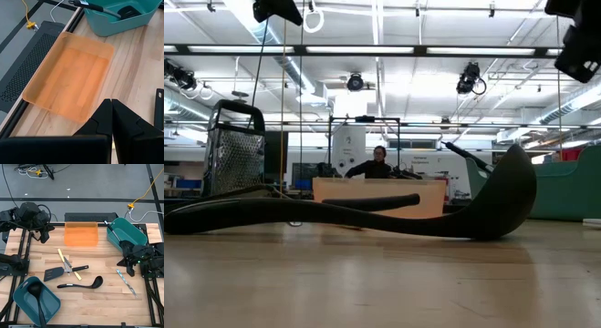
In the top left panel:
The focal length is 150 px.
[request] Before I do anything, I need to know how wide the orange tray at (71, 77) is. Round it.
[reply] 20 cm
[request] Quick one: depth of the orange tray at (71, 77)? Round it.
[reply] 50 cm
